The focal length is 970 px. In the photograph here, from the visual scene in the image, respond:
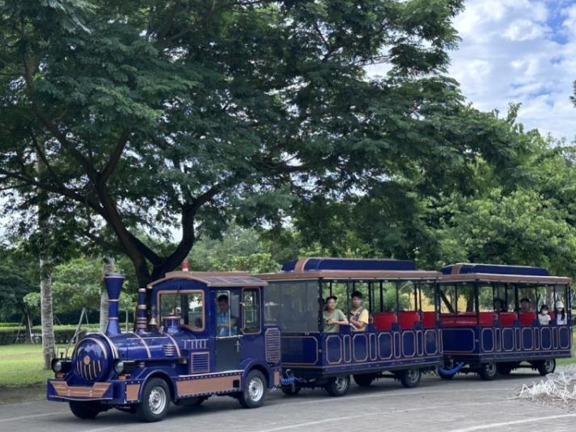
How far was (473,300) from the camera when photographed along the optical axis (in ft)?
82.0

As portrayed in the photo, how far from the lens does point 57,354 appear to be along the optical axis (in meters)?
41.0

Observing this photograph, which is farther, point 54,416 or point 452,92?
point 452,92

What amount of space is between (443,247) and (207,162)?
39.1ft

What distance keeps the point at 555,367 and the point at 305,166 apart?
385 inches

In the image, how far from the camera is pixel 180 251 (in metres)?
23.7

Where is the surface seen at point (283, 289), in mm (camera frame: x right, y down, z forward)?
(-99, 1495, 19717)

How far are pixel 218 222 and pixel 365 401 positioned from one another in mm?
5068

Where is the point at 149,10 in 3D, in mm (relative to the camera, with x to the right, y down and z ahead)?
(-2983, -4447, 21015)

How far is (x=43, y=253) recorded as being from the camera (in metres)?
26.1

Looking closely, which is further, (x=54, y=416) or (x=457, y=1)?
(x=457, y=1)

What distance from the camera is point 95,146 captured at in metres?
21.9

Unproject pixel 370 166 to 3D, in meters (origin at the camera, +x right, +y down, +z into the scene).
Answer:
(1.91, -1.14, 22.65)

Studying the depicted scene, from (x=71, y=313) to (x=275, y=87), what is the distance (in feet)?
178

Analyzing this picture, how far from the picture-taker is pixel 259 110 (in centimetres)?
2151

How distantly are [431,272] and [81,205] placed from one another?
9403 mm

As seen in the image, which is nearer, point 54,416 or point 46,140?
point 54,416

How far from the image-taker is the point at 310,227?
1016 inches

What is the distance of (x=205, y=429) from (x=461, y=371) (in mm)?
11979

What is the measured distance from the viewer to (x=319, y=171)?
2374 centimetres

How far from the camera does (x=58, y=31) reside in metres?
17.5
